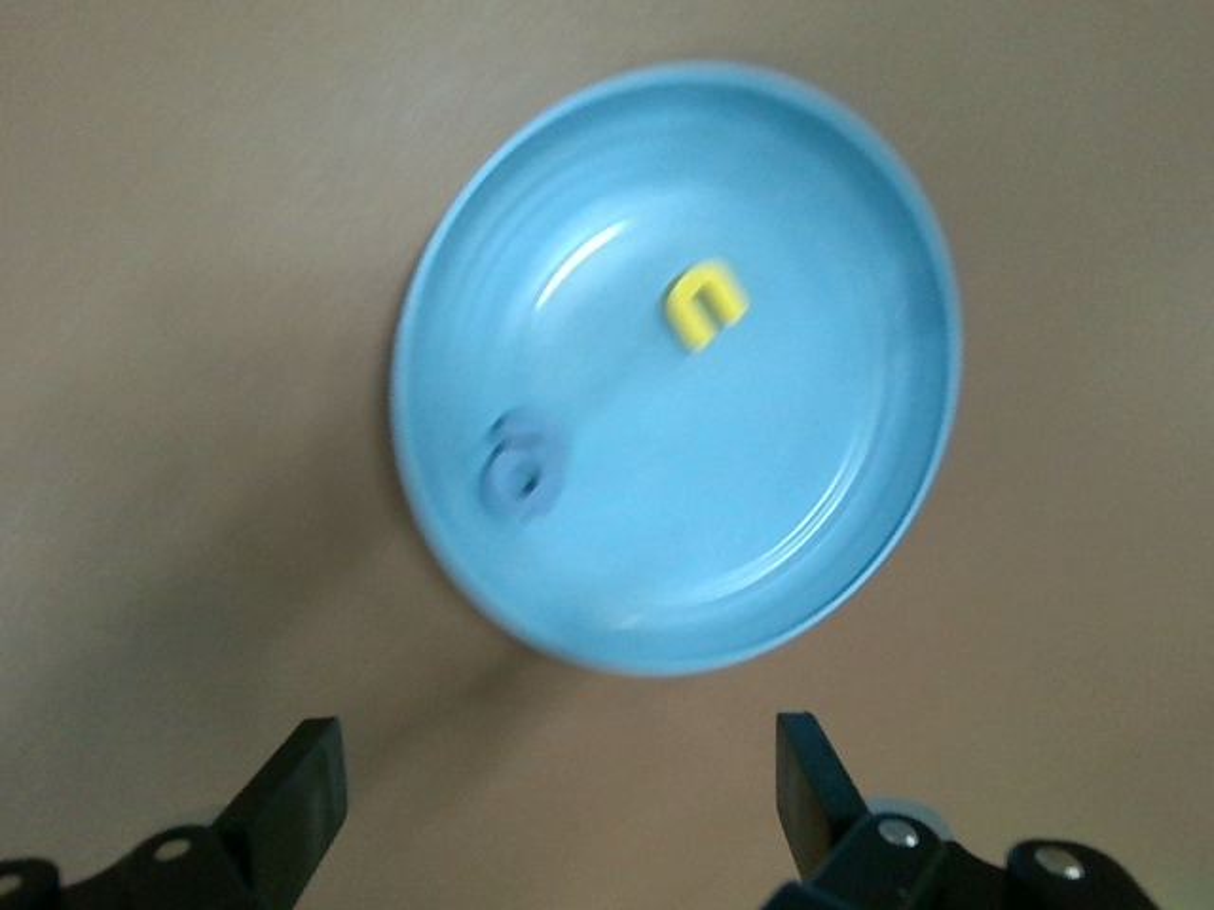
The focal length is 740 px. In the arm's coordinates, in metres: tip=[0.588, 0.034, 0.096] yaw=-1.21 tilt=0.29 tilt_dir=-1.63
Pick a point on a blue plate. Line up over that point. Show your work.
Blue plate: pixel (655, 503)
Going straight down, the gripper lands at: (510, 586)
Offset right in the image ~ 0.054 m
Offset up in the image ~ 0.019 m
Image right, in the arm's axes = (cos(yaw), sin(yaw)) = (cos(-1.21), sin(-1.21)) = (0.353, -0.936)
Image up, in the arm's axes = (-sin(yaw), cos(yaw)) = (0.936, 0.353)
Move = offset right * image right + offset up * image up = 0.054 * (0.353, -0.936) + 0.019 * (0.936, 0.353) = (0.037, -0.044) m
New position = tip + move = (0.588, 0.034) + (0.037, -0.044) = (0.625, -0.010) m
Length of the move = sqrt(0.037**2 + (-0.044)**2) = 0.057 m
Lined up before the move (within 0.02 m)? 0.057 >= 0.02, so no
